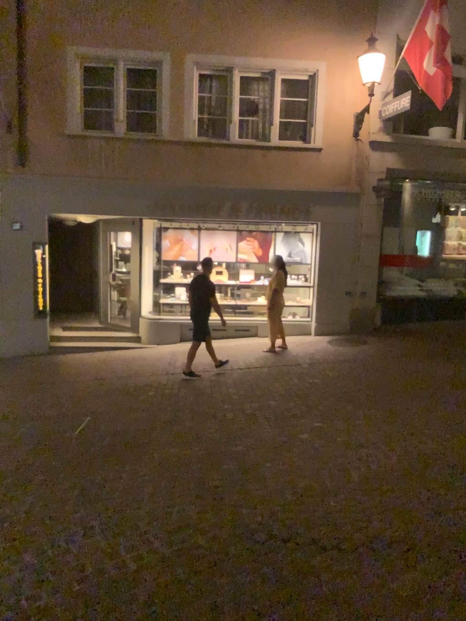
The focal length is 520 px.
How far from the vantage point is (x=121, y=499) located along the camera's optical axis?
11.9 ft

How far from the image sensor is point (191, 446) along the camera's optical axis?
15.2 feet

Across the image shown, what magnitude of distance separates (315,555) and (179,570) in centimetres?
74

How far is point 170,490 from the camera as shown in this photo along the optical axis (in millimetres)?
3750

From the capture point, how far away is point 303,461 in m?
4.18

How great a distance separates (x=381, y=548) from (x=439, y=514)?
1.90ft

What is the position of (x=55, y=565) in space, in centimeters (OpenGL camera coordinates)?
(-97, -144, -285)

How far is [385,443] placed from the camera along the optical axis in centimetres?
443

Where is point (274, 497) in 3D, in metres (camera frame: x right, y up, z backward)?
(0.29, -1.33, -3.56)

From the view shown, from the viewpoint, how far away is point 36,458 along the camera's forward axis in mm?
4508

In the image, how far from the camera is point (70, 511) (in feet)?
11.4

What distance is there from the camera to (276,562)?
278cm

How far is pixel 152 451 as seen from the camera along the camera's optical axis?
457 cm

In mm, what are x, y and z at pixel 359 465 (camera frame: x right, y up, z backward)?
(982, -1252, -4012)
